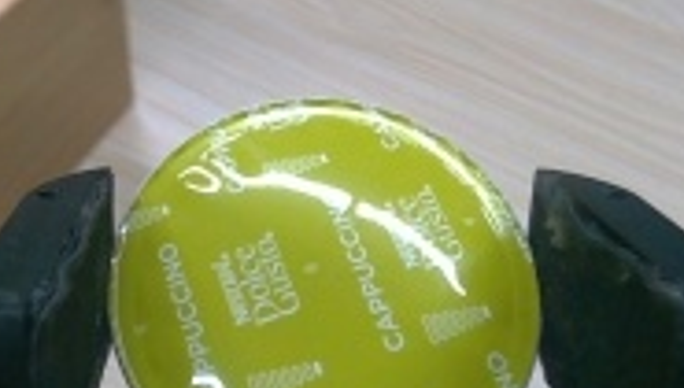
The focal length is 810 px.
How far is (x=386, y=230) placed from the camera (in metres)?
0.087

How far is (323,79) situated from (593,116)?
0.291 feet

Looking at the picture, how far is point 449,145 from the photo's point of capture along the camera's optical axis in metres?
0.092

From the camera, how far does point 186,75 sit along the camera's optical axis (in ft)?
0.840

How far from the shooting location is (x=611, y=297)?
0.081 meters

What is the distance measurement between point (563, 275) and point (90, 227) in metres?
0.051

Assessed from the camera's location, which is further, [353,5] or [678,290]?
[353,5]

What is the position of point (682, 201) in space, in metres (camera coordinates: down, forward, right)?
(0.002, 0.257, 0.102)

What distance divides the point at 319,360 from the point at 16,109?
0.134 m

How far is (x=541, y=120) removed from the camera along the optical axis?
0.268 metres

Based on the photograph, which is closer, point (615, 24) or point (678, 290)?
point (678, 290)

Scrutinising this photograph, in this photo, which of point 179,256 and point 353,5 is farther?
point 353,5

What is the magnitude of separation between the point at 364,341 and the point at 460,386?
0.011 meters

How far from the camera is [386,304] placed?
0.084 meters

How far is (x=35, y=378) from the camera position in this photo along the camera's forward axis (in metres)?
0.066

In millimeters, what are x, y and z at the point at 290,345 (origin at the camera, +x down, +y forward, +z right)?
(16, 83, -6)

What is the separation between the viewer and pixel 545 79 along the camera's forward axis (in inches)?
10.96

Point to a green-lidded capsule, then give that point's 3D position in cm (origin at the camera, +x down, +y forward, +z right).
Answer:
[323,301], at (1.1, 8.4, -0.2)
